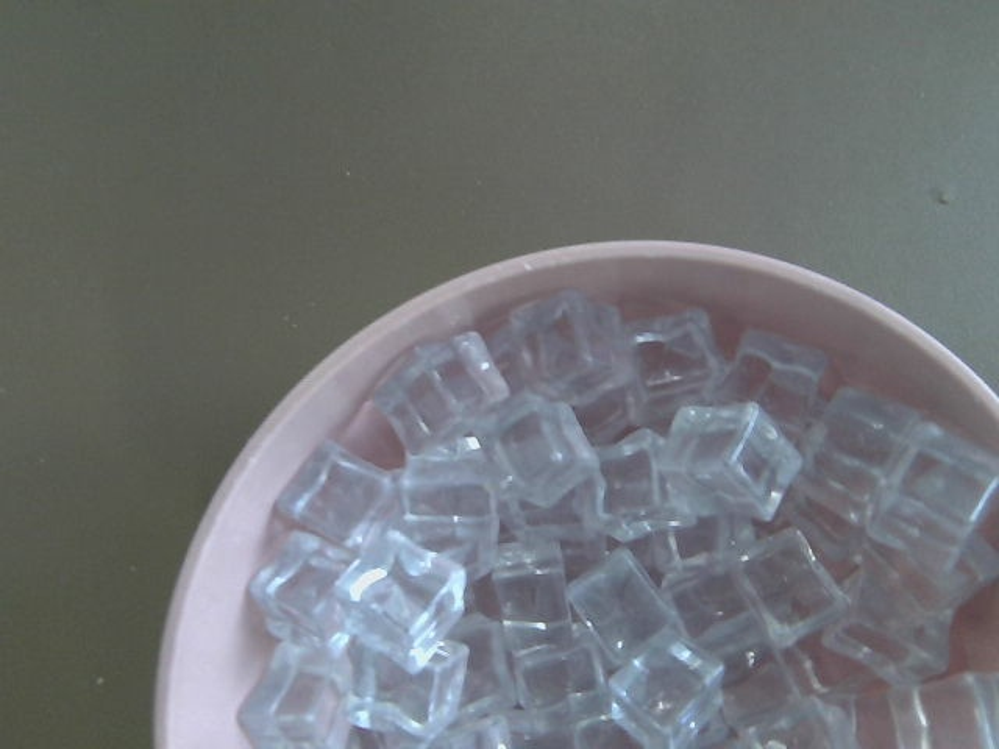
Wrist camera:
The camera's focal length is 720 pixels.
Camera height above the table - 247 millimeters
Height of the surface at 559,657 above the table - 52 millimeters
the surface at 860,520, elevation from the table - 69 millimeters
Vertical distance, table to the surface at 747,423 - 72 millimeters
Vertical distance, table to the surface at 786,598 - 57 millimeters
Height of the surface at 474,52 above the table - 0 millimeters
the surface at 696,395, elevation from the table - 64 millimeters
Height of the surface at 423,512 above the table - 61 millimeters
